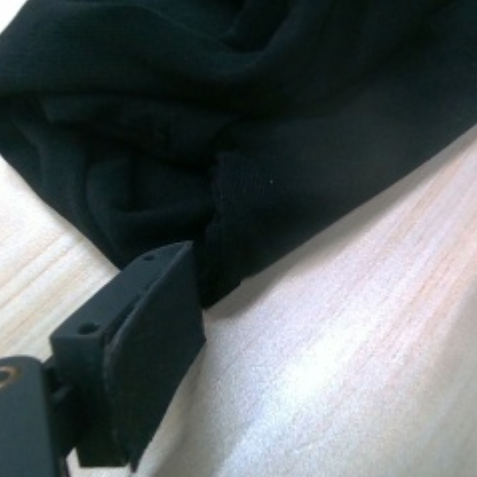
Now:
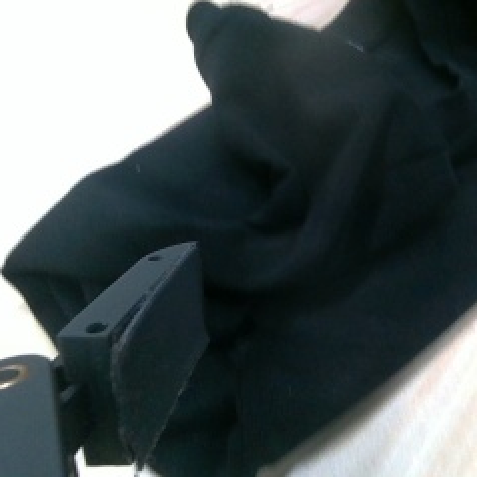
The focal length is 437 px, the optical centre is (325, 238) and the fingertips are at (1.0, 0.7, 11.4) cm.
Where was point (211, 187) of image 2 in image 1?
[181, 8]
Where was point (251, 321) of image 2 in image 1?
[231, 138]
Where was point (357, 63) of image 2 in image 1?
out of view
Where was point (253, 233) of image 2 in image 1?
[227, 48]
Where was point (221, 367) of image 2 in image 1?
[199, 179]
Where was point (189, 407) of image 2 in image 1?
[163, 212]
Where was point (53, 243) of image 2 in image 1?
[9, 65]
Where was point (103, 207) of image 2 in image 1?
[62, 21]
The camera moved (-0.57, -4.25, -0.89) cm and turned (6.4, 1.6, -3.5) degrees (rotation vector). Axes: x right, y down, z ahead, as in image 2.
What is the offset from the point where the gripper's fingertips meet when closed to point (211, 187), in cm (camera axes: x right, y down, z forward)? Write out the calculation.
In image 1: (181, 8)
Lens distortion: small
With the camera's turn undone = (181, 8) rotated by (-6.4, -1.6, 3.5) degrees = (187, 57)
Disparity in y = 57 - 187 = -130 px
Pixels from centre = 57 - 238 = -181 px
Depth = (focal length * move down - pixels from centre * move ahead) / disparity = (437 * (-4.25) - (-181) * (-0.89)) / (-130) = (-1857.25 - 161.09) / (-130) = -2018.34 / (-130) = 15.5 cm
Right of the camera = (x - centre x) * depth / focal length = (211 - 325) * 15.5 / 437 = -4.0 cm
Down from the camera = (y - centre y) * depth / focal length = (187 - 238) * 15.5 / 437 = -1.8 cm
Offset = (right, down, depth) - fingertips = (-4.0, -1.8, 15.5) - (1.0, 0.7, 11.4) = (-5.0, -2.5, 4.1) cm
If I closed now, would that point be between the fingertips? no
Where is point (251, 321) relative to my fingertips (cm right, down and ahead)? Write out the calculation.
In image 1: (231, 138)
Lens distortion: small
With the camera's turn undone = (231, 138) rotated by (-6.4, -1.6, 3.5) degrees = (225, 182)
Disparity in y = 182 - 321 = -139 px
Pixels from centre = 182 - 238 = -56 px
Depth = (focal length * move down - pixels from centre * move ahead) / disparity = (437 * (-4.25) - (-56) * (-0.89)) / (-139) = (-1857.25 - 49.84) / (-139) = -1907.09 / (-139) = 13.7 cm
Right of the camera = (x - centre x) * depth / focal length = (251 - 325) * 13.7 / 437 = -2.3 cm
Down from the camera = (y - centre y) * depth / focal length = (321 - 238) * 13.7 / 437 = 2.6 cm
Offset = (right, down, depth) - fingertips = (-2.3, 2.6, 13.7) - (1.0, 0.7, 11.4) = (-3.3, 1.9, 2.3) cm
If I closed now, would that point be between the fingertips? no
